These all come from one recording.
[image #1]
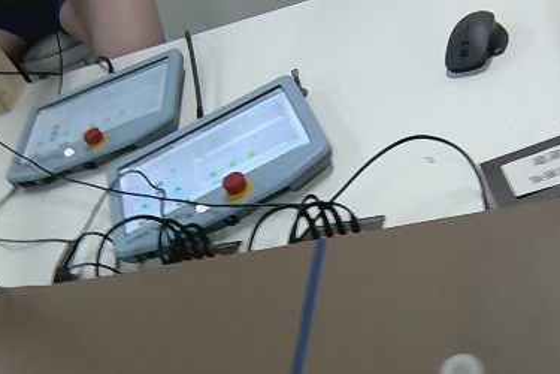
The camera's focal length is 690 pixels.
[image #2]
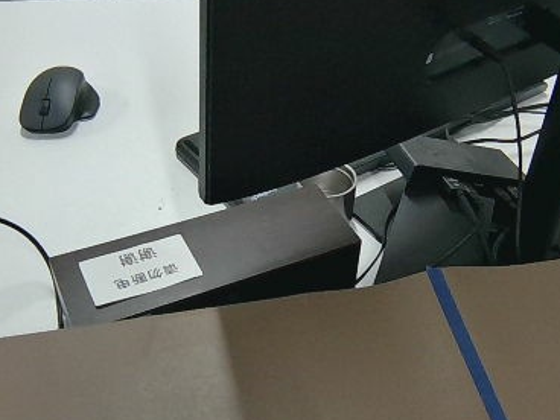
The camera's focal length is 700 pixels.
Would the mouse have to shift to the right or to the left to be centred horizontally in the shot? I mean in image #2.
right
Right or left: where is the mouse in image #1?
right
